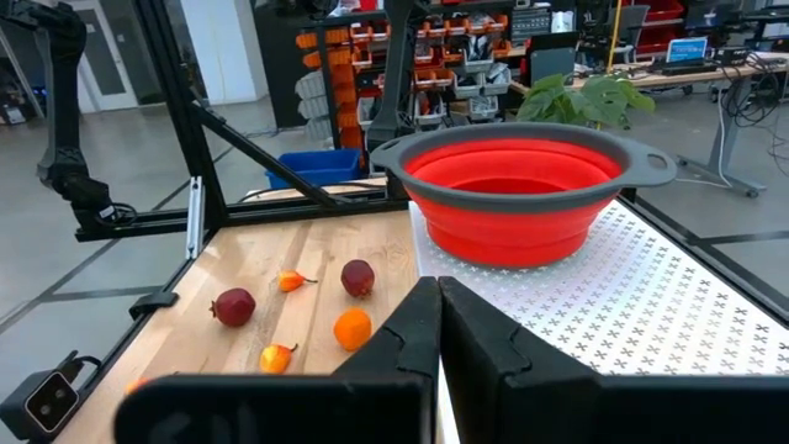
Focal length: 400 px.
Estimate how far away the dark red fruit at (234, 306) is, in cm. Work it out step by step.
Physical size: about 4.7 cm
Endpoints: (220, 321), (248, 293)
Apparent size = sqrt((248 - 220)^2 + (321 - 293)^2) = 40 px
Depth = focal length * physical size / apparent size = 400 * 4.7 / 40 = 47.0 cm
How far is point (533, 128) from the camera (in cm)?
40.9
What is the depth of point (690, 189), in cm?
274.1
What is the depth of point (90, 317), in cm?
198.6
